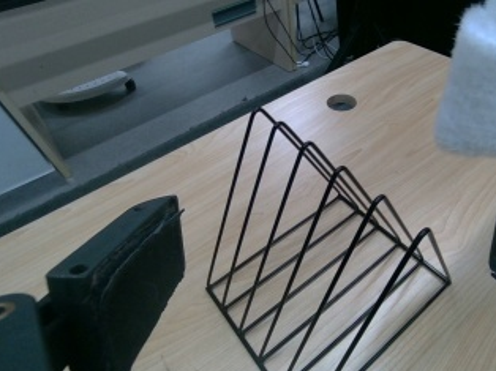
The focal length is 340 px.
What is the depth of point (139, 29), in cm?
124.4
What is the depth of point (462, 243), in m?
0.371
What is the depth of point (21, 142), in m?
1.168
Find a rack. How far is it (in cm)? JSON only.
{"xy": [302, 296], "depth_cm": 34.3}
